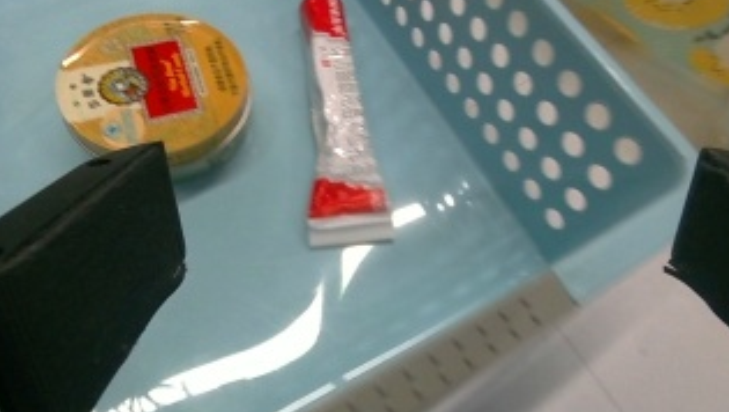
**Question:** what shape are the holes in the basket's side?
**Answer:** The holes are round.

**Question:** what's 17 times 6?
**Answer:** 17 times 6 is 102.

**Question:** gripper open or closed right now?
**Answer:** The gripper is open, with its two black fingers far apart.

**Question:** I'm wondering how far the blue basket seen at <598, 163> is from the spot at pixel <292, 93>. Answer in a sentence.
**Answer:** The distance of the spot at pixel <292, 93> from the blue basket seen at <598, 163> is about 13.6 cm.

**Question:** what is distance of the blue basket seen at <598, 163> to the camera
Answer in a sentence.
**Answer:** Seen from the camera, the blue basket seen at <598, 163> lies at a depth of 16.5 cm.

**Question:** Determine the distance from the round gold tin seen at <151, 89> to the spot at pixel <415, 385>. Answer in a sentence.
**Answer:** The real-world distance between the round gold tin seen at <151, 89> and the spot at pixel <415, 385> is approximately 15.3 cm.

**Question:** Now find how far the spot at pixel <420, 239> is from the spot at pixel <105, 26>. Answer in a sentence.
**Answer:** The distance from the spot at pixel <105, 26> to the spot at pixel <420, 239> is 15.2 cm.

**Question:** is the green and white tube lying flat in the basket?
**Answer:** The tube is red and silvery-white rather than green, and it is lying flat.

